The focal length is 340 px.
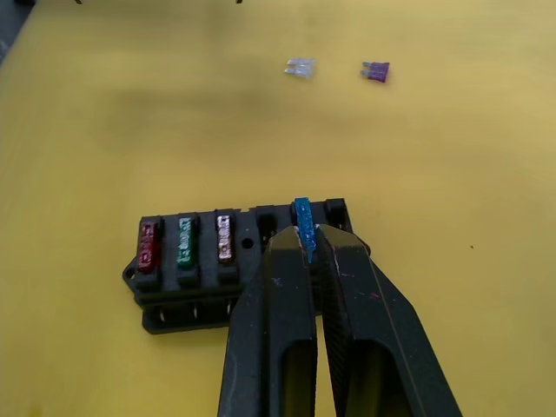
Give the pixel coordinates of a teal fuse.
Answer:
(302,228)

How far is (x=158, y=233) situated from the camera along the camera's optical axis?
14.1cm

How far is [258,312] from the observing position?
0.214 ft

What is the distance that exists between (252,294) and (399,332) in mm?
29

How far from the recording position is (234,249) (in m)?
0.14

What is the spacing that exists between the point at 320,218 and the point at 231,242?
40 millimetres

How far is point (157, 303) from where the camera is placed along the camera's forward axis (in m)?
0.13

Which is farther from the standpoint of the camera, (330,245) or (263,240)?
(263,240)

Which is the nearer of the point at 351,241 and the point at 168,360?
the point at 351,241

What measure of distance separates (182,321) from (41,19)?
262 millimetres

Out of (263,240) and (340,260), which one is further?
(263,240)

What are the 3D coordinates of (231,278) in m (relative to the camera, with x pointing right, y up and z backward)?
(-0.018, -0.029, -0.133)

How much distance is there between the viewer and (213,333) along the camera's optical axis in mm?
148

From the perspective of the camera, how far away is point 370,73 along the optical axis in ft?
0.76

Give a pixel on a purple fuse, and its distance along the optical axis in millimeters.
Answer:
(376, 70), 233 millimeters

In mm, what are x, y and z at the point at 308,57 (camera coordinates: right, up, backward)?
(23, 106, -243)

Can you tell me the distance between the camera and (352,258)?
0.07 metres

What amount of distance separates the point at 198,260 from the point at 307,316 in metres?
0.09

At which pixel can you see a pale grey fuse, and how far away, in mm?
(299, 67), 236 mm

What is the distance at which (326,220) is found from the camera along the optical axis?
14.8 centimetres
